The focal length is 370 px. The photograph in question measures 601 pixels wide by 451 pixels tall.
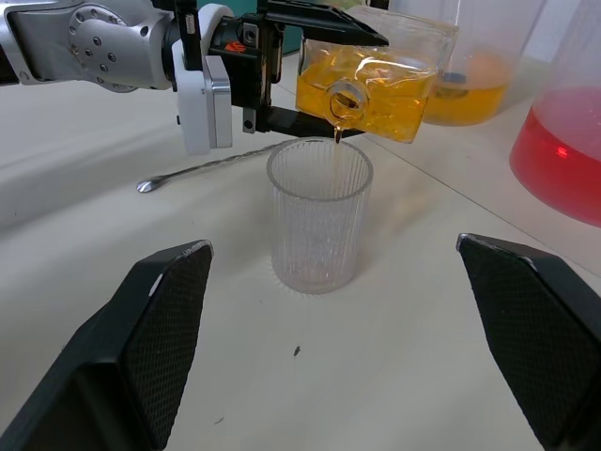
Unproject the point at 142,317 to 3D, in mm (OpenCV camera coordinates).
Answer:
(-27, 16, 62)

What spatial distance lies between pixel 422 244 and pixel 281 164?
0.479 ft

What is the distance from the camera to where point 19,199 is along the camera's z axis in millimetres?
331

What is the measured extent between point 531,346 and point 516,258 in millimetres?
17

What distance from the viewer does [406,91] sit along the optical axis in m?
0.228

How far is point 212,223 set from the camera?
0.321 m

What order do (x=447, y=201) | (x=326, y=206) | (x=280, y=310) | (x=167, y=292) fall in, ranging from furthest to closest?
(x=447, y=201) → (x=280, y=310) → (x=326, y=206) → (x=167, y=292)

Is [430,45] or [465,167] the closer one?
[430,45]

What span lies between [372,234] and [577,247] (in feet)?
0.587

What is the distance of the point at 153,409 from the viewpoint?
0.065m

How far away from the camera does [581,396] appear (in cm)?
6.1

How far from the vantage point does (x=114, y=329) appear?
2.37 inches

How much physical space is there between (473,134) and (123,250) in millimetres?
402

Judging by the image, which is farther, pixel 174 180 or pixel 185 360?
pixel 174 180

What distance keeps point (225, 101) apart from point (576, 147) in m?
0.300

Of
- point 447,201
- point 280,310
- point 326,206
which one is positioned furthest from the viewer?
point 447,201

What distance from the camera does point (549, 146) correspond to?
13.22 inches

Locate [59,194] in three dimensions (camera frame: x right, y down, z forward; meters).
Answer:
(-0.227, -0.025, 0.339)

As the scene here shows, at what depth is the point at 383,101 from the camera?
9.20 inches

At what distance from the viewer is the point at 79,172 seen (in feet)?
1.193

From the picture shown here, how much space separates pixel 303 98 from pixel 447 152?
0.754 ft

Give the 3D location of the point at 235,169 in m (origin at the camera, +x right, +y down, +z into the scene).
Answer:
(-0.069, -0.053, 0.375)
